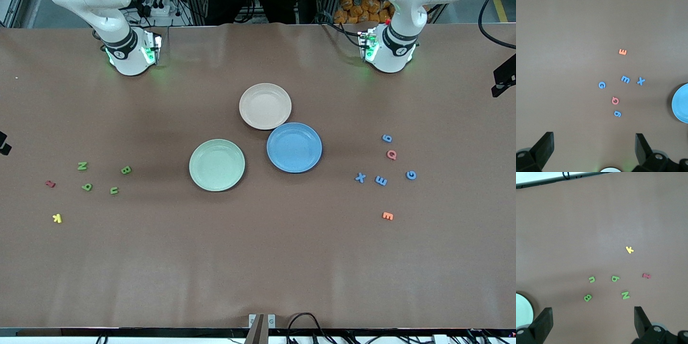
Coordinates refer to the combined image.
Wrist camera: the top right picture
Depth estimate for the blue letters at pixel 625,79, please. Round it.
Around 65 cm

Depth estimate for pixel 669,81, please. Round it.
Around 64 cm

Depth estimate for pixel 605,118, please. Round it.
Around 69 cm

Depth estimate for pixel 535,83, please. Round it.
Around 68 cm

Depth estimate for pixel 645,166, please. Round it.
Around 9 cm

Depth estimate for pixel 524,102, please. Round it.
Around 70 cm

